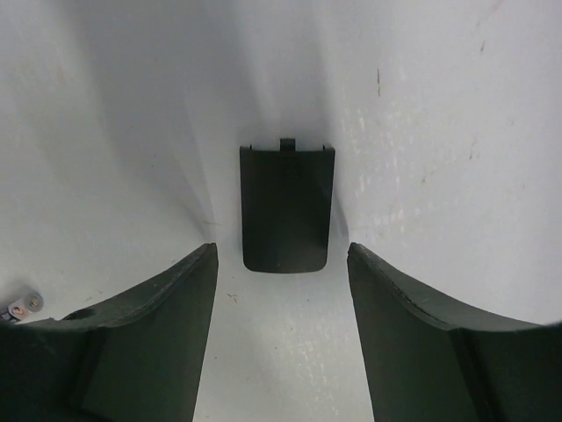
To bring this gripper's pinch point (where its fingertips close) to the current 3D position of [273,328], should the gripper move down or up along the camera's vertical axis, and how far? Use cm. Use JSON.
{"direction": "down", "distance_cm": 4.2}

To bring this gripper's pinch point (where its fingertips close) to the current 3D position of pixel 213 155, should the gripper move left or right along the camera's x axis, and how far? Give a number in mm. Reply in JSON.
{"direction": "left", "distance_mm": 28}

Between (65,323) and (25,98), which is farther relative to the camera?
(25,98)

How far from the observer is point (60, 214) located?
5.79 inches

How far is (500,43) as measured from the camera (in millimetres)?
126

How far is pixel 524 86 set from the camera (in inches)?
5.22

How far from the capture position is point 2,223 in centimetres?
14.8

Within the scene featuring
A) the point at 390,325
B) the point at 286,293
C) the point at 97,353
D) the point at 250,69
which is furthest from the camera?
the point at 286,293

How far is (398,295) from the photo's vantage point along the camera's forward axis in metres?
0.090

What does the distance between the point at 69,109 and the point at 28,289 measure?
91 mm

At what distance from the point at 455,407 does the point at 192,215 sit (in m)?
0.118

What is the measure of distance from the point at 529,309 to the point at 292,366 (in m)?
0.127

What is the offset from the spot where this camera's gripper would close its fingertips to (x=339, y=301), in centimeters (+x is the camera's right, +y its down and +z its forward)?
(2.8, 2.7, 2.0)

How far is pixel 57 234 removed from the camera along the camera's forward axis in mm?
151

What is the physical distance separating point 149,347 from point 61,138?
0.334 feet

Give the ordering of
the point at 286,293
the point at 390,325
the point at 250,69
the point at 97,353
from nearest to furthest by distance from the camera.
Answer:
the point at 97,353 < the point at 390,325 < the point at 250,69 < the point at 286,293

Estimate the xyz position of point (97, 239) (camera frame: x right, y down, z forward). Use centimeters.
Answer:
(-8.4, 1.2, 15.2)

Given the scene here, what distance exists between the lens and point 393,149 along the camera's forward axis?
141 mm

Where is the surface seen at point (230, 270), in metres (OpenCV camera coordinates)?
(-0.025, 0.027, 0.161)

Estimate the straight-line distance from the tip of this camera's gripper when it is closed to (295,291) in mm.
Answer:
28

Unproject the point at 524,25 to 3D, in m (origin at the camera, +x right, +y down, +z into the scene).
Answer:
(0.088, -0.068, 0.124)

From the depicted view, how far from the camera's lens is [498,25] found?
12.4 centimetres

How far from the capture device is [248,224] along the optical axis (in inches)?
5.87

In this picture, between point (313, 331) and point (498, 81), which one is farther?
point (313, 331)

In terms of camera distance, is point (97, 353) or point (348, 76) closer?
point (97, 353)

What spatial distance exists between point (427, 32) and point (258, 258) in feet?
0.367

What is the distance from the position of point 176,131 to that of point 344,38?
0.239 ft
